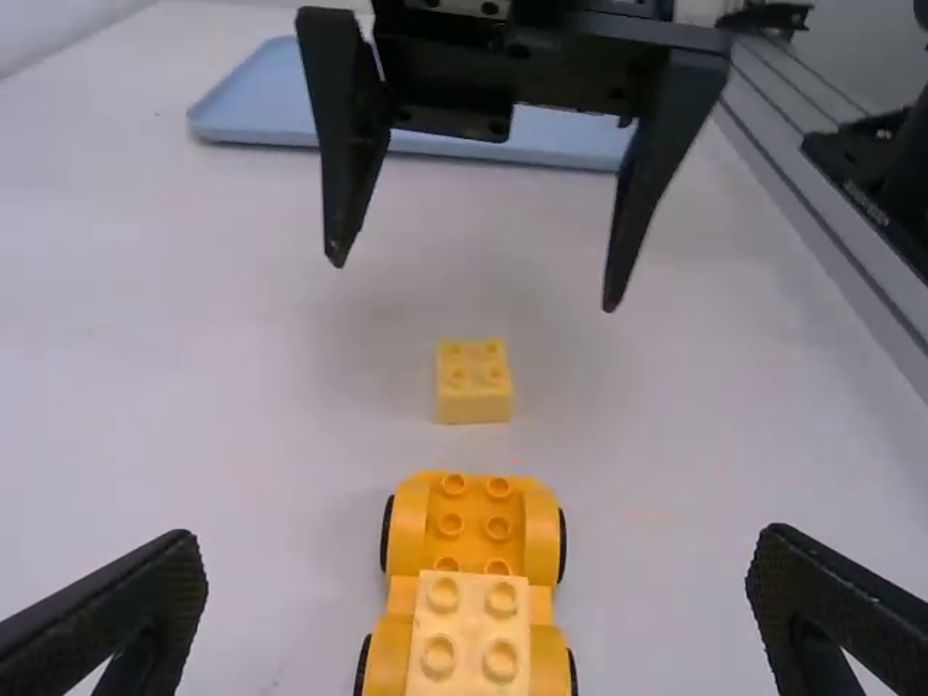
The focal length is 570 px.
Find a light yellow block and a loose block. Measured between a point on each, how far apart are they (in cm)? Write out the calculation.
Light yellow block: pixel (473, 638), depth: about 14.9 cm
Loose block: pixel (476, 383), depth: about 24.7 cm
Gap across the image: about 6.2 cm
Depth gap = 24.7 - 14.9 = 9.8 cm
Straight-line distance = sqrt(gap across the image^2 + depth gap^2) = sqrt(6.2^2 + 9.8^2) = 11.6 cm
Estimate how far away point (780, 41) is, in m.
0.663
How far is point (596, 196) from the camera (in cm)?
42.4
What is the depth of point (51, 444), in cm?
22.9
